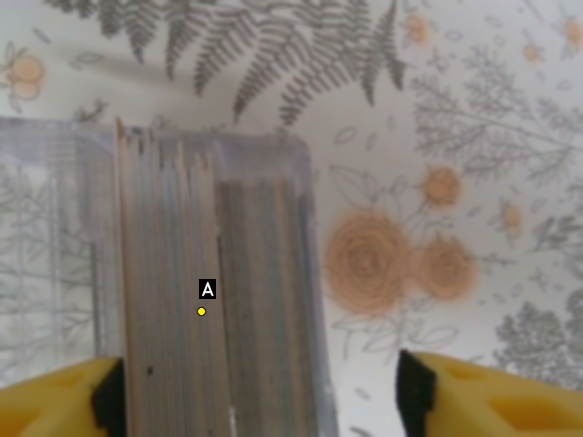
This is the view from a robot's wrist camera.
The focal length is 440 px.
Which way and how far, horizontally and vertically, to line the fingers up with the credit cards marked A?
Move 1.4 cm left and 0.7 cm up to align with the credit cards marked A.

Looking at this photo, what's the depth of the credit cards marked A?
About 10.1 cm.

